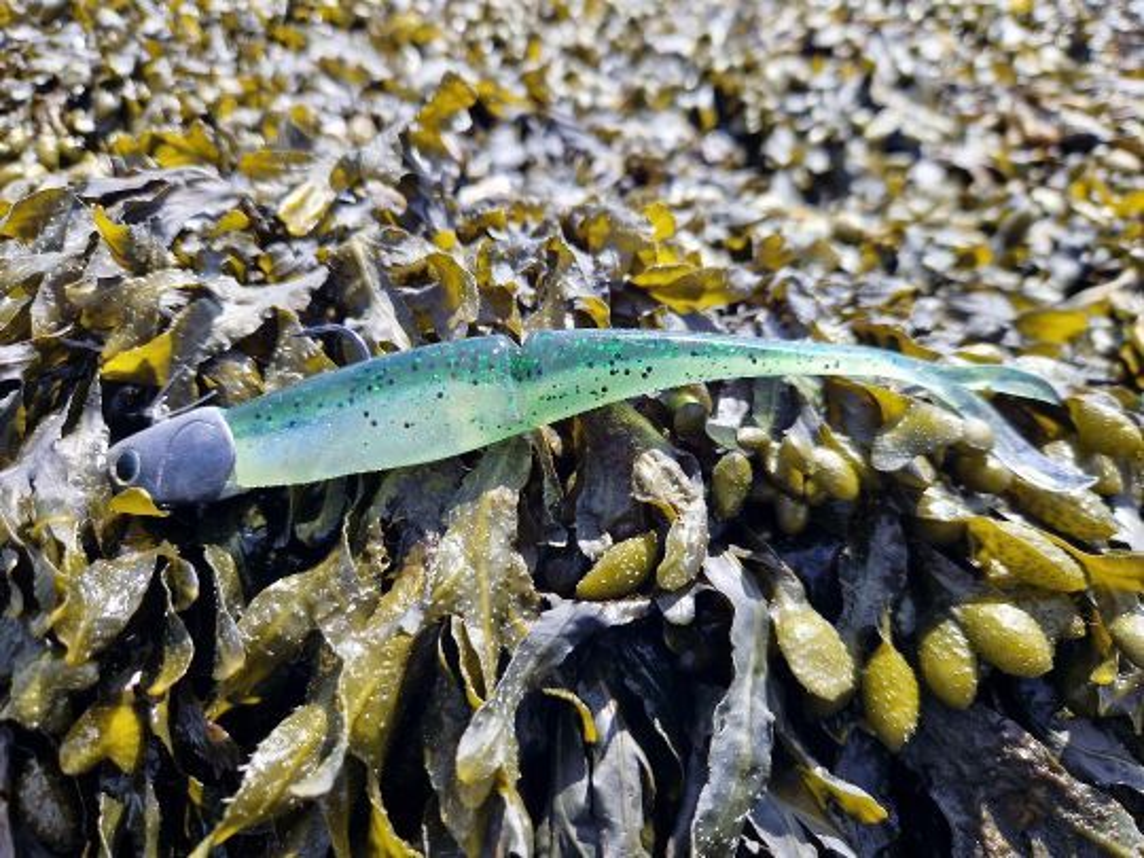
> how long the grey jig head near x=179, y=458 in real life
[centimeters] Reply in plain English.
The estimated length of the grey jig head near x=179, y=458 is 2.0 centimetres.
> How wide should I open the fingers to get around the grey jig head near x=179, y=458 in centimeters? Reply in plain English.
Width-wise, the grey jig head near x=179, y=458 comes in at 1.3 centimetres.
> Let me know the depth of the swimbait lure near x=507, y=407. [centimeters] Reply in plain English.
The swimbait lure near x=507, y=407 lies at roughly 23.6 centimetres from the camera.
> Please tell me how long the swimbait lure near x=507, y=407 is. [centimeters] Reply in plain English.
In the real world, the longest dimension of the swimbait lure near x=507, y=407 is about 15.1 centimetres.
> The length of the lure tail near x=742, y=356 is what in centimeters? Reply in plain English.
End to end, the lure tail near x=742, y=356 spans about 9.0 centimetres.
